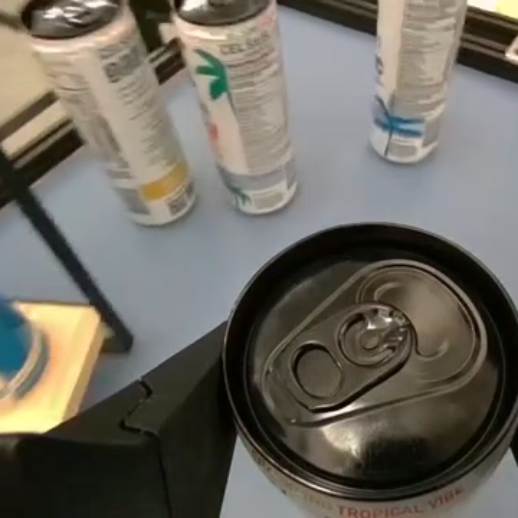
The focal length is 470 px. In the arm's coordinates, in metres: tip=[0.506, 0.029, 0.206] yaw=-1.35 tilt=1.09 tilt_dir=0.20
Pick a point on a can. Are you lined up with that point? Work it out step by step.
Can: pixel (373, 377)
Going straight down, the gripper lands at: (366, 344)
Offset right in the picture ~ -0.002 m
Offset up in the picture ~ -0.019 m
Picture right, in the arm's axes = (cos(yaw), sin(yaw)) = (cos(-1.35), sin(-1.35)) = (0.219, -0.976)
Picture up, in the arm's axes = (-sin(yaw), cos(yaw)) = (0.976, 0.219)
Move = offset right * picture right + offset up * picture up = -0.002 * (0.219, -0.976) + (-0.019) * (0.976, 0.219) = (-0.019, -0.002) m
Goal = tip + move = (0.506, 0.029) + (-0.019, -0.002) = (0.487, 0.027) m
Length of the move = sqrt((-0.019)**2 + (-0.002)**2) = 0.019 m
Lined up (within 0.02 m)? 0.019 < 0.02, so yes
